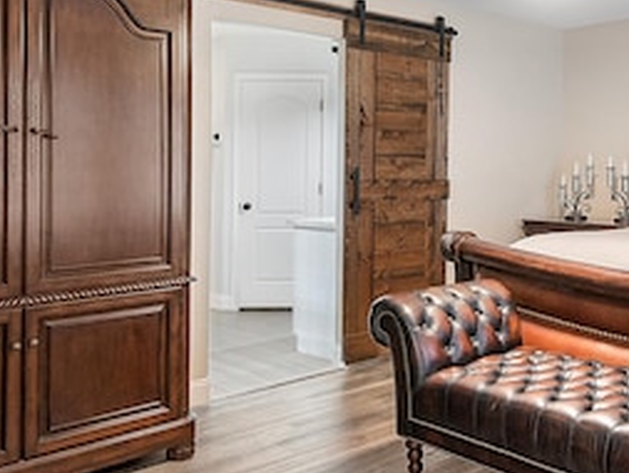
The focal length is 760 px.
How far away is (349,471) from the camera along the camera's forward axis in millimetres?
3318

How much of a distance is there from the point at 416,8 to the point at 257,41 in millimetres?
2061

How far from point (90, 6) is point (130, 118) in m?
0.46

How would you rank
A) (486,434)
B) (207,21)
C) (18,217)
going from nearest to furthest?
(486,434)
(18,217)
(207,21)

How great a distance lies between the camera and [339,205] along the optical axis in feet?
16.2

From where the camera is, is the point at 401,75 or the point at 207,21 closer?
the point at 207,21

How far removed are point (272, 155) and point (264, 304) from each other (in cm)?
132

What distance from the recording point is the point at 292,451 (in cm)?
358

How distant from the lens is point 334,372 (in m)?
4.89

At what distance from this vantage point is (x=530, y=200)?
602 centimetres

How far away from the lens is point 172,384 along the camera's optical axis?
352 cm

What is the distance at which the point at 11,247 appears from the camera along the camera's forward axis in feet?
10.0

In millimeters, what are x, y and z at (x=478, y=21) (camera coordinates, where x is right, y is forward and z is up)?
(1240, 5501, 1620)

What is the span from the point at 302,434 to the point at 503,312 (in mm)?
1201

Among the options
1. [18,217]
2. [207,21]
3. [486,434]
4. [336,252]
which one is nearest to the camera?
[486,434]

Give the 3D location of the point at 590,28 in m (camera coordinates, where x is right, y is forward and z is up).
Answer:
(2.27, 5.86, 1.70)

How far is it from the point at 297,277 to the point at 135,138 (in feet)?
7.98

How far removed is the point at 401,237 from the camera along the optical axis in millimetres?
5182

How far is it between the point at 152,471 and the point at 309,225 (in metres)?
2.28

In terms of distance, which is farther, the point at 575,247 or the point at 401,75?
the point at 401,75

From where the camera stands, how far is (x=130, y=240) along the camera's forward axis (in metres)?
3.34

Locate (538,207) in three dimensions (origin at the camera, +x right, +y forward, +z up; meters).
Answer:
(1.86, 6.10, 0.23)

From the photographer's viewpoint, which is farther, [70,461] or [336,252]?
[336,252]
